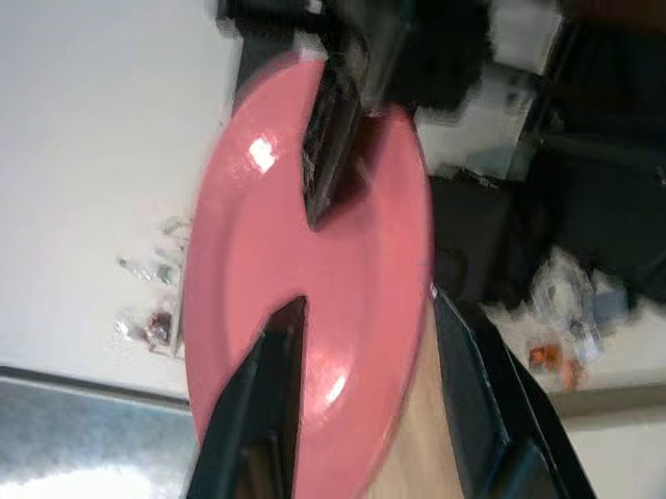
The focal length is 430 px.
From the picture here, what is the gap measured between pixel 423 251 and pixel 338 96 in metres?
0.07

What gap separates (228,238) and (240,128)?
0.07 m

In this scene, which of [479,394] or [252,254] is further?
[252,254]

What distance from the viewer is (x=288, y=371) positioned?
78 mm

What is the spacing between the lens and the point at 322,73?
0.549ft

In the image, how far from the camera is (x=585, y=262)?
110.3 cm

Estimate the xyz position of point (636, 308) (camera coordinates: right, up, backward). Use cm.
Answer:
(66.1, -13.2, -93.6)

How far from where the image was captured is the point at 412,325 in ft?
0.45

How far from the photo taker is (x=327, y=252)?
202 mm

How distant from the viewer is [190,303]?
0.28 meters

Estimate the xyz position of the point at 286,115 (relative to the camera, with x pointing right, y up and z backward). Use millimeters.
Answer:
(-29, 75, -240)

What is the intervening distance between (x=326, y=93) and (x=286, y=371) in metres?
0.12

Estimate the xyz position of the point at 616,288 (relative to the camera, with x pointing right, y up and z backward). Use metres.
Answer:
(0.656, -0.093, -0.994)

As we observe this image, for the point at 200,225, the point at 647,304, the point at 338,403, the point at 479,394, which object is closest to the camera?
the point at 479,394

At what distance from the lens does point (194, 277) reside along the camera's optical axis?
0.28 m

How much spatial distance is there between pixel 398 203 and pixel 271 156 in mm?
123

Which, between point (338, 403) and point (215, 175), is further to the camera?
point (215, 175)

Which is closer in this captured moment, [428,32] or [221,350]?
[428,32]

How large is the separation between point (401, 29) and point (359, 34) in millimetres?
19

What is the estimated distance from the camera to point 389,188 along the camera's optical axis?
164 mm

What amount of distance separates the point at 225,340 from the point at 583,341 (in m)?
1.07

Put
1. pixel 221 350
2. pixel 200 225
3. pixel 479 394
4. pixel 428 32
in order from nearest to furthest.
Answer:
pixel 479 394 → pixel 428 32 → pixel 221 350 → pixel 200 225

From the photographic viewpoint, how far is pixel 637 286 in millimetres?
942
